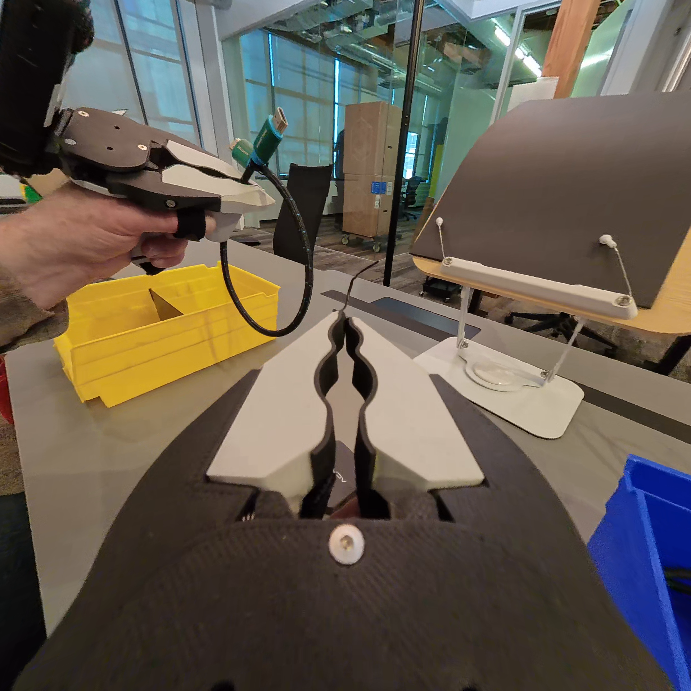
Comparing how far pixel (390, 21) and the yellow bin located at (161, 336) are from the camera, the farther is pixel (390, 21).
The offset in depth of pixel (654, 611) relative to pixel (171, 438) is -19.6 cm.
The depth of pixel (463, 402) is 8.4 cm.
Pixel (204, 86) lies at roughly 418.6 cm from the camera.
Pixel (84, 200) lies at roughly 21.4 cm from the camera.
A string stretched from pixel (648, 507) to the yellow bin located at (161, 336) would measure 51.9 cm.
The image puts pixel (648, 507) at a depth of 22.1 cm.
